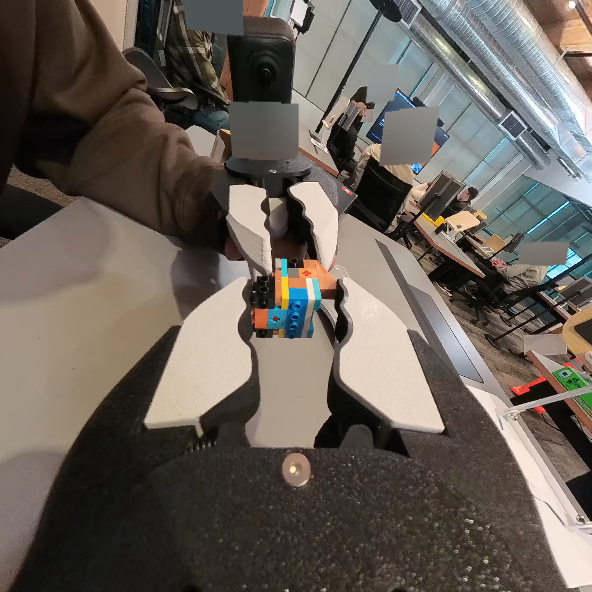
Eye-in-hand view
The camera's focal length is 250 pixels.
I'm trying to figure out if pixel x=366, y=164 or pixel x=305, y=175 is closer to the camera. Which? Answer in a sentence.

Of pixel x=366, y=164 and pixel x=305, y=175, the one in front from the camera's view is pixel x=305, y=175.

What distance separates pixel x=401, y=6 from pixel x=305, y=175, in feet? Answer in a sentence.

As the crow flies, pixel x=401, y=6 to pixel x=305, y=175 is 21.0 feet.

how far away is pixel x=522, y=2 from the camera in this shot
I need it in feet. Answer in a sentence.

Pixel x=522, y=2 sits 10.4 feet from the camera.

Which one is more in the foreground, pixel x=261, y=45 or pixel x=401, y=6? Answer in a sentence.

Of pixel x=401, y=6 and pixel x=261, y=45, the one nearer the lens is pixel x=261, y=45.

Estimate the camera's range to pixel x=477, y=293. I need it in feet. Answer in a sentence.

The depth of pixel x=477, y=293 is 12.3 feet.

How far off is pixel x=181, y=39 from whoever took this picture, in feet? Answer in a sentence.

Pixel x=181, y=39 is at a depth of 4.3 feet.

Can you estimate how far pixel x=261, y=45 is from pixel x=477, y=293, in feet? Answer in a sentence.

The 3D distance between pixel x=477, y=293 and pixel x=261, y=45 comes to 14.9 feet.

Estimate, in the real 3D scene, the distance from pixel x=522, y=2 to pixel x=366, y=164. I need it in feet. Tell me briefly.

Straight-line distance, pixel x=522, y=2 to pixel x=366, y=164: 12.2 feet.

